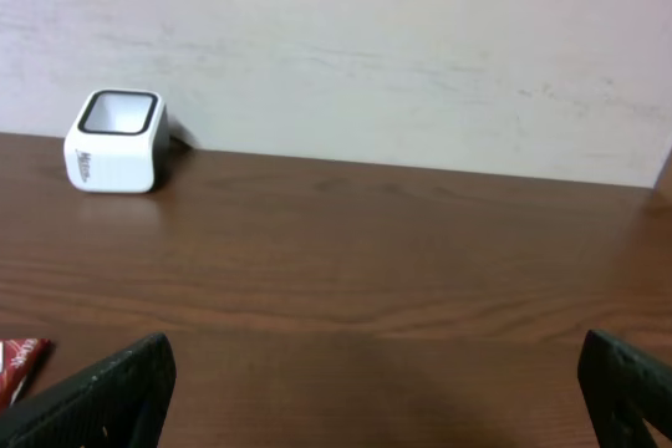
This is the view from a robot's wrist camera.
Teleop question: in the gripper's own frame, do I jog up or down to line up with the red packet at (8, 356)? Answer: Down
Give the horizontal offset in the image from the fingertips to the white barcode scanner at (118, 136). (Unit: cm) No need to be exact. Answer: Left by 27 centimeters
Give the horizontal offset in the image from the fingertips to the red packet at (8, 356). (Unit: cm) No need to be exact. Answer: Left by 22 centimeters
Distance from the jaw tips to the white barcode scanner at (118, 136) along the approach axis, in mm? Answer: About 351 millimeters
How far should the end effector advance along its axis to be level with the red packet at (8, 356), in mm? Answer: About 112 millimeters
